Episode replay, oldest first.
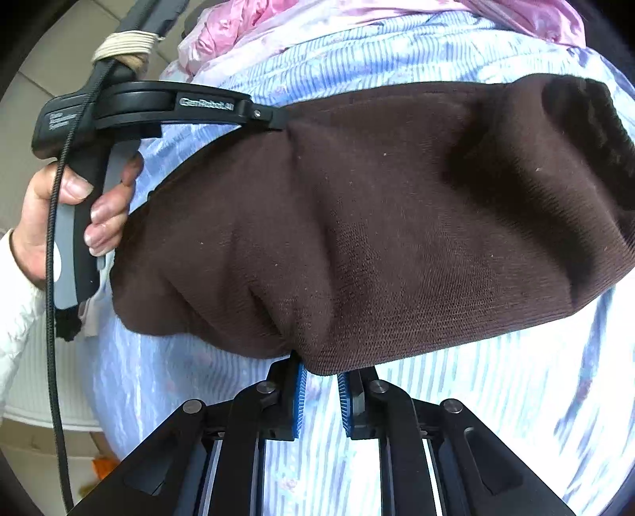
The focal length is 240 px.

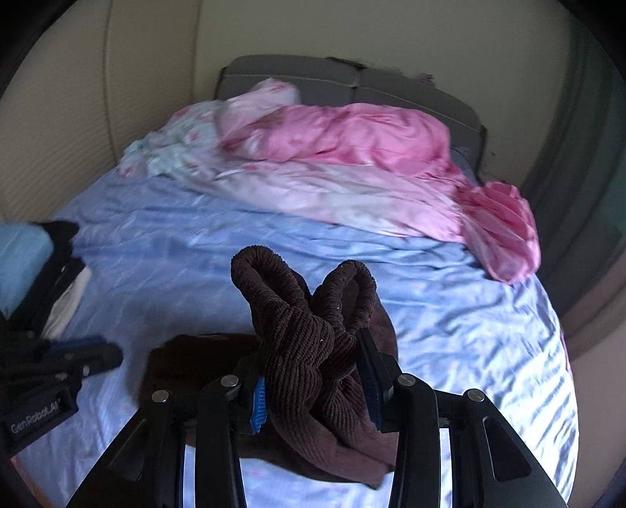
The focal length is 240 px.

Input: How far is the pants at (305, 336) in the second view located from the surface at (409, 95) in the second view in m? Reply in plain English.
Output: About 1.613 m.
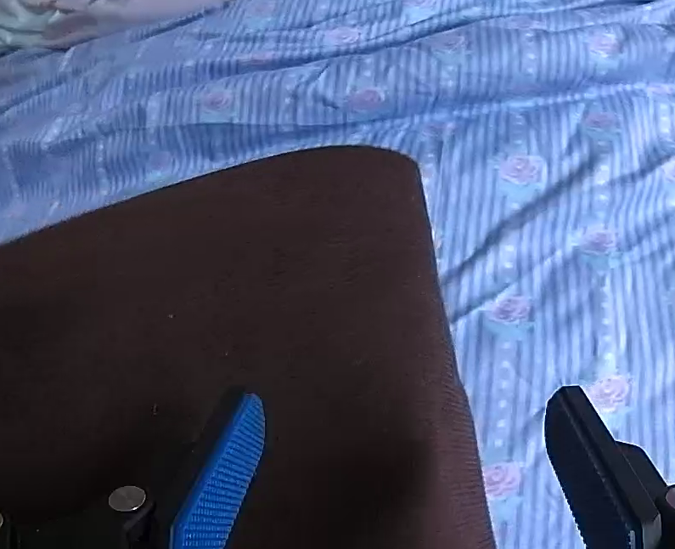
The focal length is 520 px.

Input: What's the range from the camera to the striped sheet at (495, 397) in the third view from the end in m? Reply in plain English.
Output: 0.101 m.
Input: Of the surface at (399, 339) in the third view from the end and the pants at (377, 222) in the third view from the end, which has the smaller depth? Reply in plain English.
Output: It's the surface at (399, 339) in the third view from the end.
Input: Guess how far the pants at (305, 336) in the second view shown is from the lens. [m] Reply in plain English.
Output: 0.105 m or so.
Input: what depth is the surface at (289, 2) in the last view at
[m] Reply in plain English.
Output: Depth: 0.378 m.
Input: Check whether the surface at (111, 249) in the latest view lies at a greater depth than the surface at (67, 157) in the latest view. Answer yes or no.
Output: No.
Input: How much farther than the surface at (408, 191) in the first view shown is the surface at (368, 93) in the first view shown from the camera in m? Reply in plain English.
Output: Looks like 0.026 m.
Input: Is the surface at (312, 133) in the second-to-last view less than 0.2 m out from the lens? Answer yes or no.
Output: No.
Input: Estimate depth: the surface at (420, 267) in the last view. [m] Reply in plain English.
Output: 0.172 m.
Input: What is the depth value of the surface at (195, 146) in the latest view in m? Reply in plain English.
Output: It's 0.349 m away.
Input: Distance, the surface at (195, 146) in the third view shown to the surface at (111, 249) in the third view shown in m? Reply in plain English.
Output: The distance is about 0.174 m.
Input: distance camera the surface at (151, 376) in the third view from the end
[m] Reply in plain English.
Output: About 0.229 m from the camera.
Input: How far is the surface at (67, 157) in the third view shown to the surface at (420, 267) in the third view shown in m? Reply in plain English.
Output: The distance is about 0.328 m.
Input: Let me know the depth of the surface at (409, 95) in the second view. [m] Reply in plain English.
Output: Around 1.131 m.
